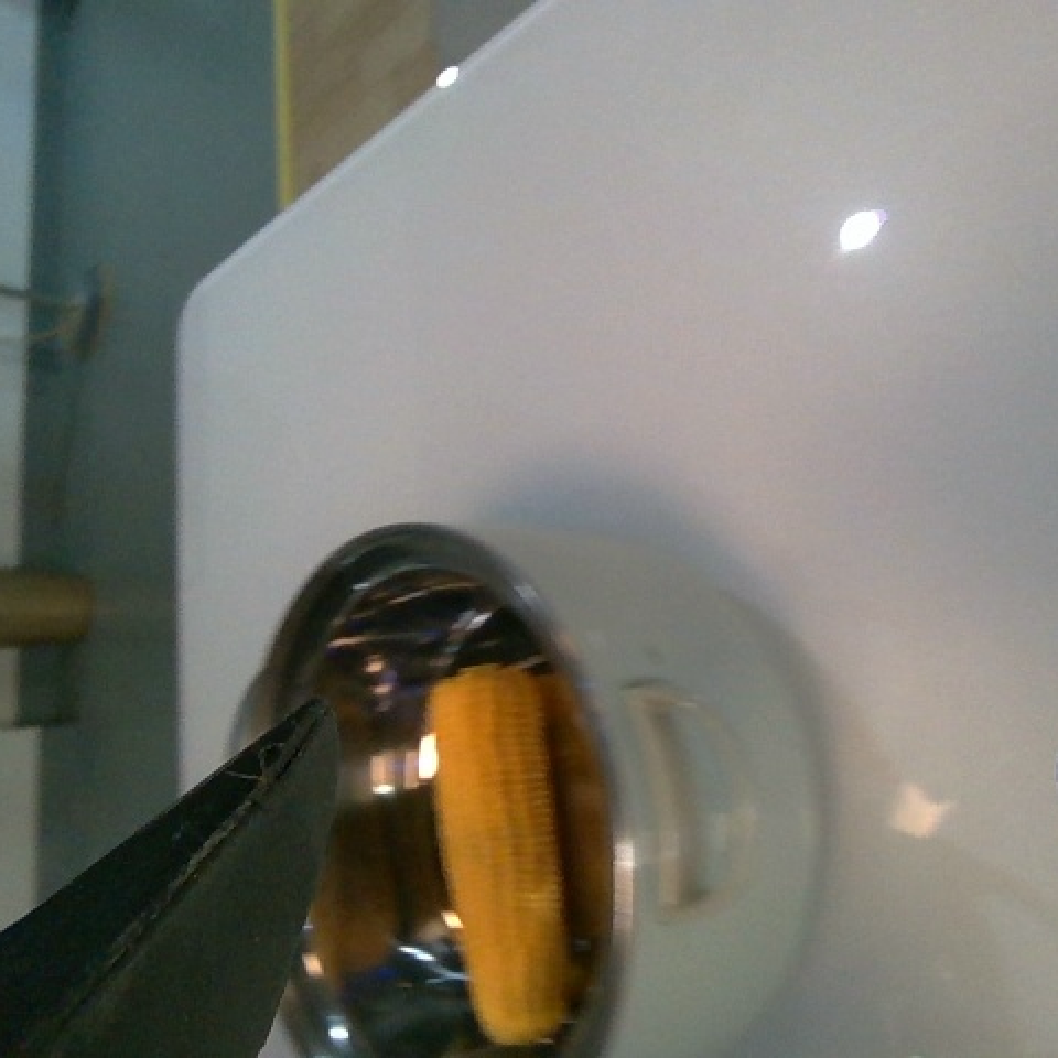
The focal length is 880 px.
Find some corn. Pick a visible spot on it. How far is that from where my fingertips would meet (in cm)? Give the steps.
Where the fingertips would meet: pixel (695, 736), depth ≈ 10.0 cm
Corn: pixel (497, 816), depth ≈ 36.4 cm
Ahead = object depth − fingertip depth = 36.4 − 10.0 = 26.4 cm
Right of the fingertips ≈ -6.2 cm
Down from the fingertips ≈ 9.3 cm
Straight-line distance = √(ahead² + right² + down²) = √(26.4² + (-6.2)² + 9.3²) = 28.7 cm
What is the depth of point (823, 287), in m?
0.410
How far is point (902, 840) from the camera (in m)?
0.351
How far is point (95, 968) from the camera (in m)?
0.062
